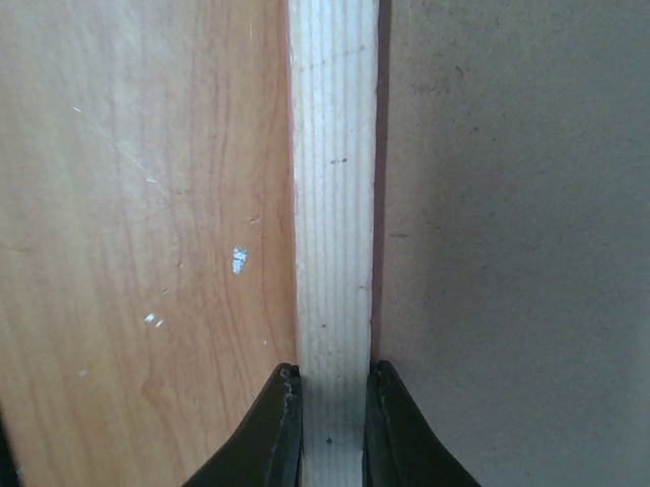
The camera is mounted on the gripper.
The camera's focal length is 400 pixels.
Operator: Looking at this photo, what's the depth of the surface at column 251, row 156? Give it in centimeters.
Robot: Roughly 10.7cm.
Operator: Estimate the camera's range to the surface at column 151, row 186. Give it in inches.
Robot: It's roughly 4.3in from the lens.
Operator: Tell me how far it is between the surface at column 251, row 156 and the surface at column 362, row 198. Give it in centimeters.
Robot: My estimate is 4.2cm.
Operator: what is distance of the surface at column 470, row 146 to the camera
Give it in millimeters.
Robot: The depth is 109mm.
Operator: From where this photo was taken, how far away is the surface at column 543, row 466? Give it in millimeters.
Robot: It's 140mm away.
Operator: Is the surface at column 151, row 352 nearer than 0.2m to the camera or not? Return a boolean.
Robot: true
